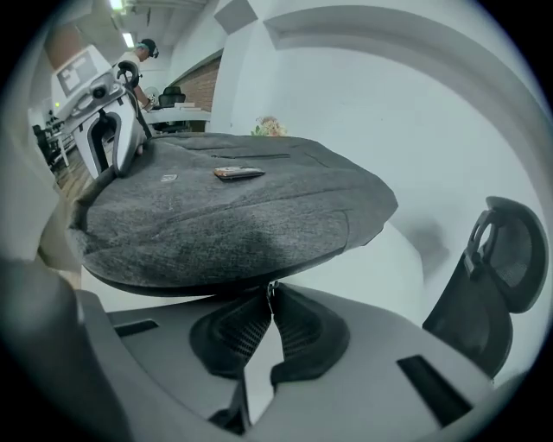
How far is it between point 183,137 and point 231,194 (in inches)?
8.36

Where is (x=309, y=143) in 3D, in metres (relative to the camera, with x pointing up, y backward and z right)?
(0.198, -0.308, 0.089)

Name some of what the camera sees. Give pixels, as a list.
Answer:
- table (399, 274)

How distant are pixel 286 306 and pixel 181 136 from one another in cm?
33.6

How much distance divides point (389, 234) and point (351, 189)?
0.269 metres

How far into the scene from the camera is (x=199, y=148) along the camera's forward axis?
0.210 metres

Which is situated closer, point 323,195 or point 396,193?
point 323,195

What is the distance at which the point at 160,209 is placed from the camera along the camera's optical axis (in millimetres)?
116

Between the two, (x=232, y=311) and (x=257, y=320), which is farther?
(x=257, y=320)

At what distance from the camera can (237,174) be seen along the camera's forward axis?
16.8 cm

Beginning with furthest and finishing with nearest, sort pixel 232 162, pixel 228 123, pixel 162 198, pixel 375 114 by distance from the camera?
pixel 228 123
pixel 375 114
pixel 232 162
pixel 162 198

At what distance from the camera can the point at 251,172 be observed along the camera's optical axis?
178 millimetres

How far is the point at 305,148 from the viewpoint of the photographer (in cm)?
29.8

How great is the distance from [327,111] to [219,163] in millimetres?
589

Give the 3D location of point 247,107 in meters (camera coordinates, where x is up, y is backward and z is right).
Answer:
(0.726, -0.685, -0.182)

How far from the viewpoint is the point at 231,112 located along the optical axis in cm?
66.6

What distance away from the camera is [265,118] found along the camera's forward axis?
433 millimetres

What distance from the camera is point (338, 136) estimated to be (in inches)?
19.54
